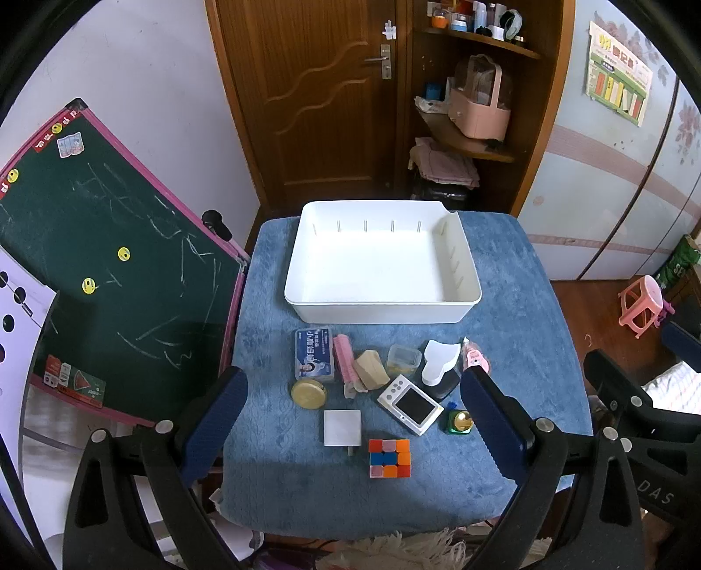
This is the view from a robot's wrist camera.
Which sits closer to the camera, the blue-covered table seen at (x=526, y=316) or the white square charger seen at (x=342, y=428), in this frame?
the white square charger
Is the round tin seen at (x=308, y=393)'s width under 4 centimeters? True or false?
false
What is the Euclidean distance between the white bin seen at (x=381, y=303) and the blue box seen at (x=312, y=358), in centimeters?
13.1 centimeters
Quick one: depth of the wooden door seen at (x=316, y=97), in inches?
40.0 inches
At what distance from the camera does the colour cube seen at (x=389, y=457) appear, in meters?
0.290 meters
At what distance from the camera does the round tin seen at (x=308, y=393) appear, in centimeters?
36.3 centimeters
